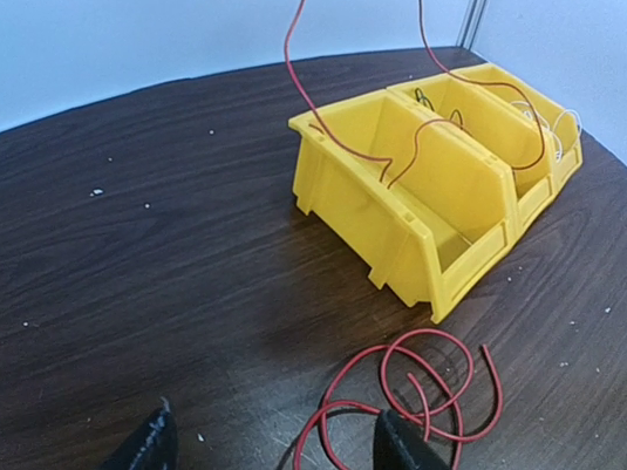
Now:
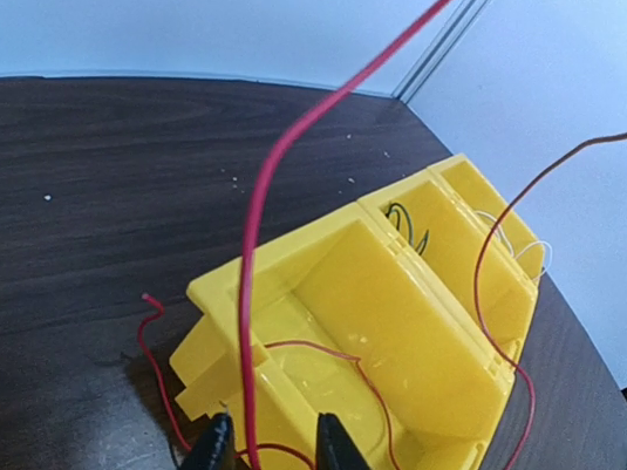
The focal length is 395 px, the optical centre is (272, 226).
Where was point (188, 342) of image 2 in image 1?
[298, 167]
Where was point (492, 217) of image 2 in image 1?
[526, 103]
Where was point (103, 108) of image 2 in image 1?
[233, 87]
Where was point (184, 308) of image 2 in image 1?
hidden
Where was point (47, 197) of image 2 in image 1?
[211, 132]
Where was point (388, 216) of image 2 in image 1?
[418, 100]
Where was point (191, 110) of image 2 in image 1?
[290, 78]
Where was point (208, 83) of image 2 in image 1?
[299, 62]
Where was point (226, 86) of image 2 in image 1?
[312, 61]
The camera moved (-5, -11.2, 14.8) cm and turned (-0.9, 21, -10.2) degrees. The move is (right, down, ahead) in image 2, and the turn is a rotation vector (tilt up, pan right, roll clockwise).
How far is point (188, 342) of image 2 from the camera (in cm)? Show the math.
Same point in image 1: (298, 167)
Lens distortion: small
Corrected for the turn = (298, 167) rotated by (0.9, -21, 10.2) degrees = (162, 151)
Disparity in y = 151 - 342 = -191 px
Pixels from centre = 151 - 226 = -75 px
Depth = (focal length * move down - pixels from centre * move ahead) / disparity = (395 * (-11.2) - (-75) * 14.8) / (-191) = (-4424 - (-1110)) / (-191) = -3314 / (-191) = 17.4 cm
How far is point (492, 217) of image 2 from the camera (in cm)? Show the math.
Same point in image 1: (526, 103)
Lens distortion: too large to triangulate
Estimated depth ≈ 36.9 cm
